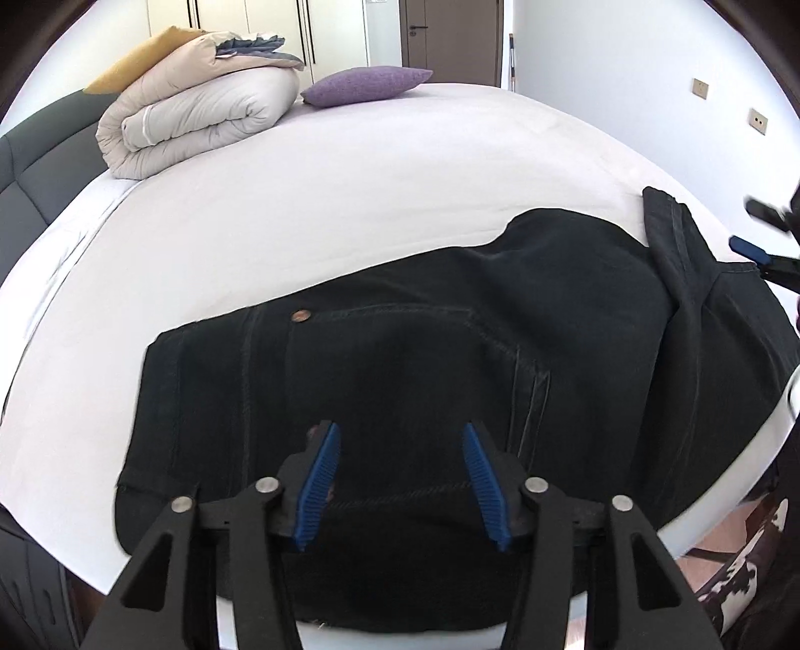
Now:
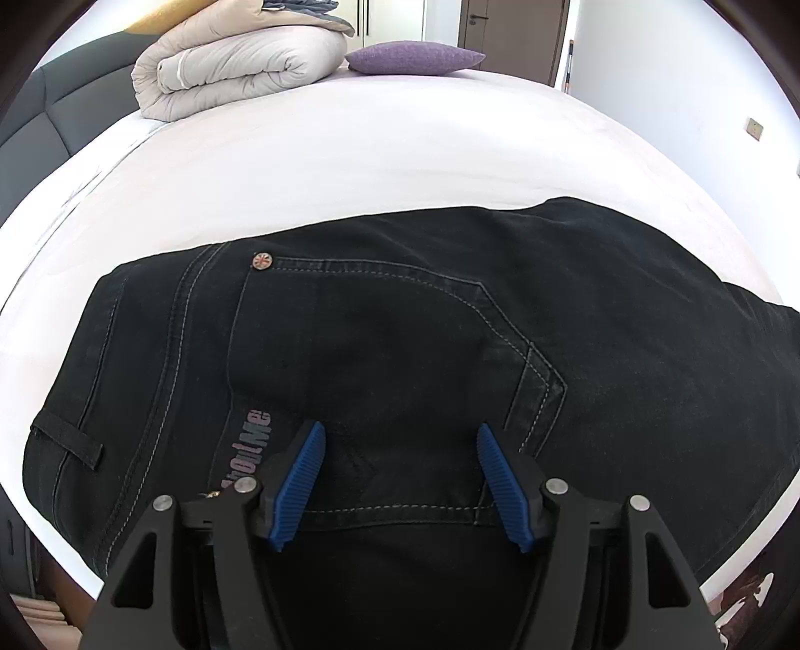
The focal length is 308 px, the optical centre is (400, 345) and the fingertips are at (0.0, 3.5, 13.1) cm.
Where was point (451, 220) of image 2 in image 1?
[438, 261]
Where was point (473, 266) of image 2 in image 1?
[463, 296]
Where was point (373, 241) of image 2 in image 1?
[383, 288]
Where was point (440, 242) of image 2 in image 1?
[433, 281]
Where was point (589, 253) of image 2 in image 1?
[553, 263]
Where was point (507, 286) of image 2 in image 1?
[491, 307]
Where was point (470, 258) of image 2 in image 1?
[459, 290]
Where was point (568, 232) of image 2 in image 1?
[536, 251]
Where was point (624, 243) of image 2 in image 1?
[584, 245]
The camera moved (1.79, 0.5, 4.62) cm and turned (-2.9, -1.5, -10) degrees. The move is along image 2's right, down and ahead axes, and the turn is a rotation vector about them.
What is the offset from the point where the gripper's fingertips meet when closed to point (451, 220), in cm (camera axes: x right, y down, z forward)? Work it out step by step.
Match in image 1: (438, 261)
Lens distortion: too large to triangulate
Estimated depth ≈ 16.8 cm
Right of the camera ≈ 3.0 cm
Down from the camera ≈ -7.3 cm
From the fingertips = (right, down, depth) − fingertips = (3.0, -7.3, 16.8) − (0.0, 3.5, 13.1) = (3.0, -10.8, 3.7) cm
Between the fingers? no
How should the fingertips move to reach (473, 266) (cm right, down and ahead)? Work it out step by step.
Match in image 1: (463, 296)
Lens distortion: small
Without the rotation = (463, 296) rotated by (2.9, 1.5, 10) degrees = (481, 292)
Disparity in y = 292 − 266 = 26 px
Pixels from centre = 292 − 345 = -53 px
Depth = (focal length × move down − pixels from centre × move ahead) ÷ disparity = (308 × 0.5 − (-53) × 4.62) ÷ 26 = (154 − (-244.86)) ÷ 26 = 398.86 ÷ 26 = 15.3 cm
Right of the camera ≈ 3.8 cm
Down from the camera ≈ -4.1 cm
From the fingertips = (right, down, depth) − fingertips = (3.8, -4.1, 15.3) − (0.0, 3.5, 13.1) = (3.8, -7.6, 2.2) cm
Between the fingers? no
